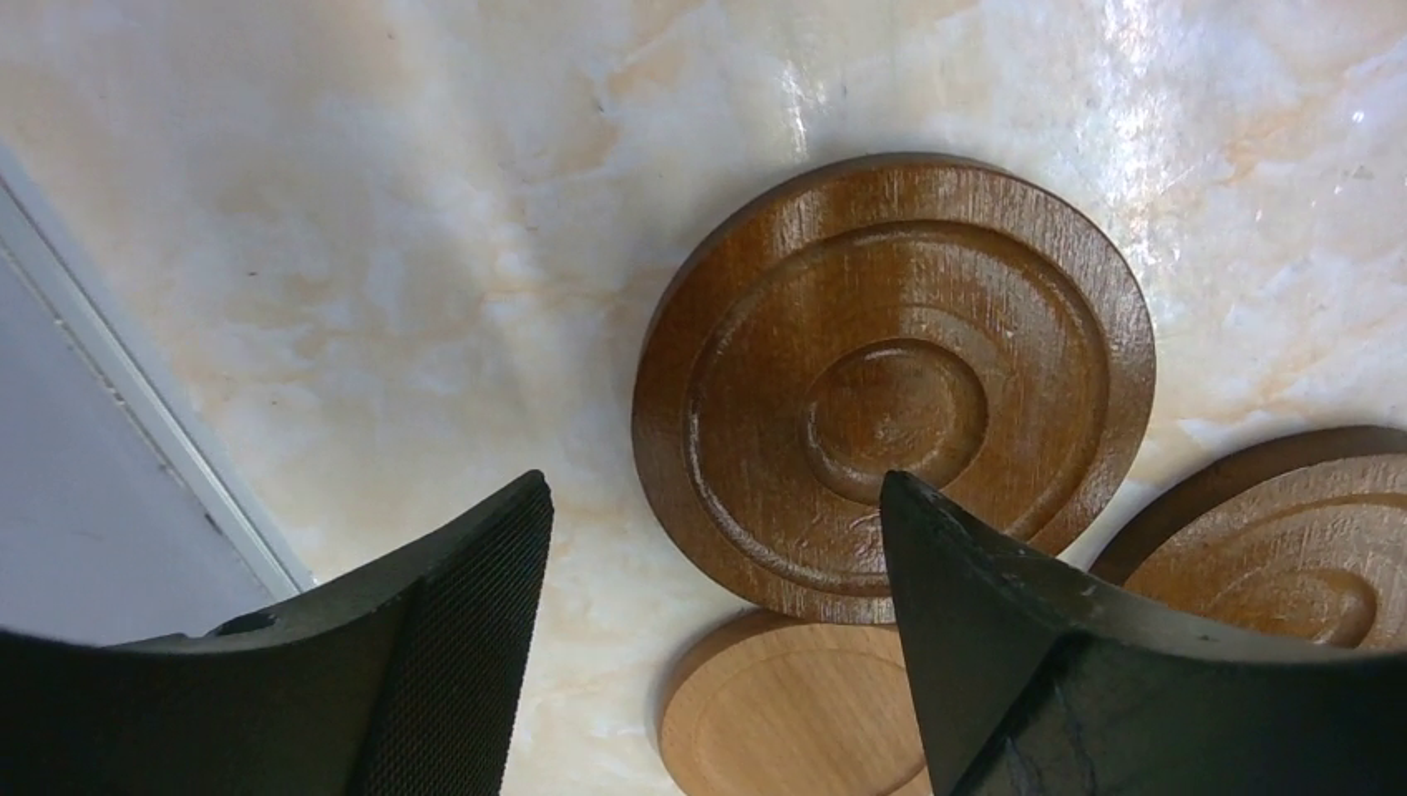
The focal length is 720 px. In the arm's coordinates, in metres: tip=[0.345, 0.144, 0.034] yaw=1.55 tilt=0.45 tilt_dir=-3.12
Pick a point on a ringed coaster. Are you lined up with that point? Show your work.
Ringed coaster: pixel (901, 327)
Spot straight below the gripper: (716, 469)
Error right in the picture ≈ 0.037 m
Error up in the picture ≈ 0.033 m
Picture right, in the arm's axes = (cos(yaw), sin(yaw)) = (cos(1.55), sin(1.55)) = (0.021, 1.000)
Picture up, in the arm's axes = (-sin(yaw), cos(yaw)) = (-1.000, 0.021)
Move = error right × picture right + error up × picture up = 0.037 × (0.021, 1.000) + 0.033 × (-1.000, 0.021) = (-0.032, 0.038) m
Target = tip + move = (0.345, 0.144) + (-0.032, 0.038) = (0.313, 0.182) m
Distance to move = √((-0.032)² + 0.038²) = 0.050 m
Lined up (within 0.02 m)? 0.050 ≥ 0.02, so no
